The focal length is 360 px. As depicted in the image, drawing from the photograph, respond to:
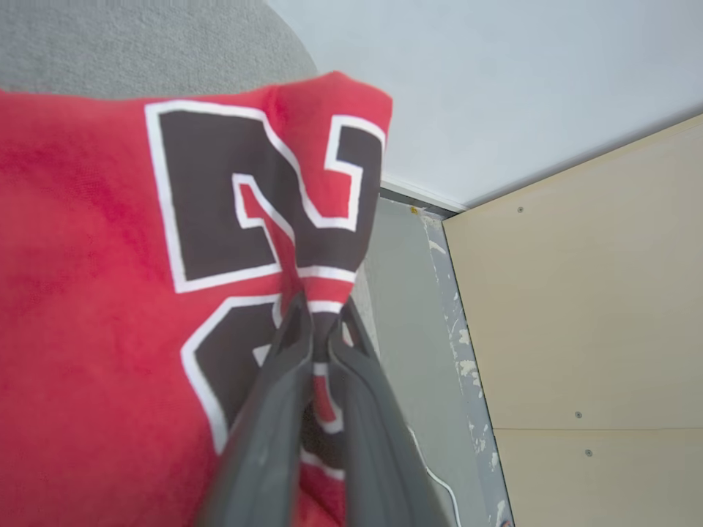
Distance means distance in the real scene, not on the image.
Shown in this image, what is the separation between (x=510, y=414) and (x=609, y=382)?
0.773 ft

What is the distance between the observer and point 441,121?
25.29 inches

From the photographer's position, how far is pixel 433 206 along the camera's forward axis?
100.4 centimetres

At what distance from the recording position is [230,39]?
0.219 meters

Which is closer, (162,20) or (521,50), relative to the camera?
(162,20)

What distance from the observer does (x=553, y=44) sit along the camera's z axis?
1.731ft

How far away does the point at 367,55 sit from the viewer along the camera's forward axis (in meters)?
0.480

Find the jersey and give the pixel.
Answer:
[47,293]

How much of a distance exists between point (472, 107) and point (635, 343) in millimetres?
581

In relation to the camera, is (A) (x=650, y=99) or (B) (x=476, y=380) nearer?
(A) (x=650, y=99)

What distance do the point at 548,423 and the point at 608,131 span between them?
2.131ft

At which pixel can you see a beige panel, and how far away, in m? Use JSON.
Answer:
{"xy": [633, 293], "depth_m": 0.750}

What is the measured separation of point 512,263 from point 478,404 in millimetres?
368

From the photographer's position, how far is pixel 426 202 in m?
0.944

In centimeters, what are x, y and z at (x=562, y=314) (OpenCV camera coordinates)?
(48.7, 11.8, 83.5)

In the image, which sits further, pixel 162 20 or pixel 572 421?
pixel 572 421

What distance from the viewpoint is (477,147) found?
29.20 inches

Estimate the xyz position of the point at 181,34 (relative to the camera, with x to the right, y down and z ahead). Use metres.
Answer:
(-0.088, -0.118, 0.187)

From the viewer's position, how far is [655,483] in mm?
683
